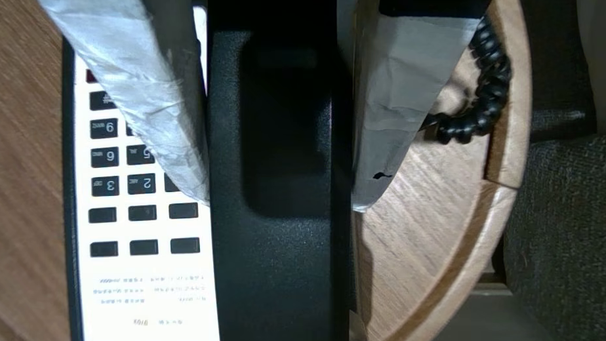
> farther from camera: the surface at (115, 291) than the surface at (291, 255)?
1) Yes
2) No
1) Yes
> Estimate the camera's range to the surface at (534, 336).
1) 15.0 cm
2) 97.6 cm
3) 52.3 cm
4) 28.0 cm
3) 52.3 cm
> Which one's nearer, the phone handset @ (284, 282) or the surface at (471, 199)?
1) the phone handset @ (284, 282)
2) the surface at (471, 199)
1) the phone handset @ (284, 282)
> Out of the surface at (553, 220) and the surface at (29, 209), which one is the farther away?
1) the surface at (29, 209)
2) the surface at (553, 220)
2) the surface at (553, 220)
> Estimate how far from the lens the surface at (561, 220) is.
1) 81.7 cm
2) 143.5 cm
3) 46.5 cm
3) 46.5 cm
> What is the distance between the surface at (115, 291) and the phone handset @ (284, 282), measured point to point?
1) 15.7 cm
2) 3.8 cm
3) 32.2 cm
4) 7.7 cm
1) 15.7 cm
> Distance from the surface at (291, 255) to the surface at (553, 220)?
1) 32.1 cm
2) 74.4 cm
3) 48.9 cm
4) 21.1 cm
3) 48.9 cm
